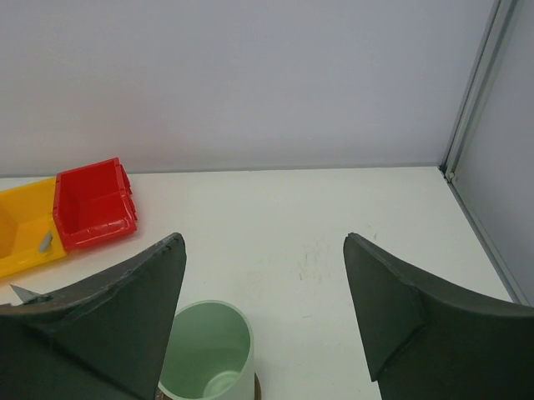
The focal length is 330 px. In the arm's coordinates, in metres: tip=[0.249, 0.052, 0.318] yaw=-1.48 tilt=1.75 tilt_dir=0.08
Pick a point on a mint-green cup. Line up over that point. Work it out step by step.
Mint-green cup: at (209, 364)
Where the gripper would land: below the picture
Error right in the picture: about -0.086 m
Error up in the picture: about 0.052 m
Picture right, in the arm's axes = (cos(yaw), sin(yaw)) = (cos(-1.48), sin(-1.48)) = (0.091, -0.996)
Picture up, in the arm's axes = (-sin(yaw), cos(yaw)) = (0.996, 0.091)
Move = error right * picture right + error up * picture up = -0.086 * (0.091, -0.996) + 0.052 * (0.996, 0.091) = (0.044, 0.090) m
Goal = tip + move = (0.249, 0.052) + (0.044, 0.090) = (0.293, 0.142) m
Distance to move = sqrt(0.044^2 + 0.090^2) = 0.100 m
Lined up before moving (within 0.02 m)? 0.100 >= 0.02, so no
